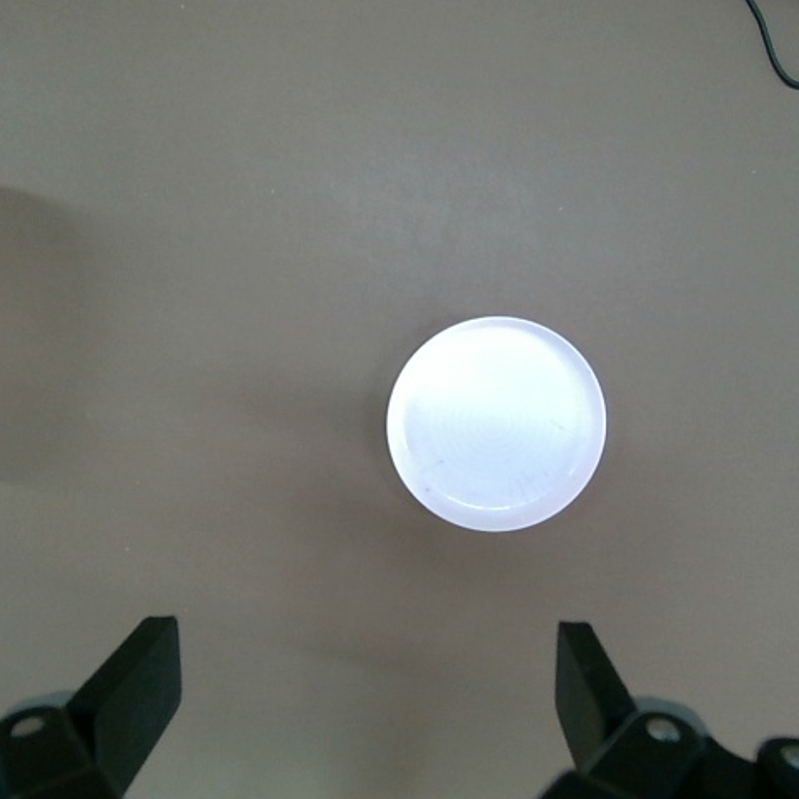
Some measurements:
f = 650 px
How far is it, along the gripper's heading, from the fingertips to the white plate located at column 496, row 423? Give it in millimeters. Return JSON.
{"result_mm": 396}
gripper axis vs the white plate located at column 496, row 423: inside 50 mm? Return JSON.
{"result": false}
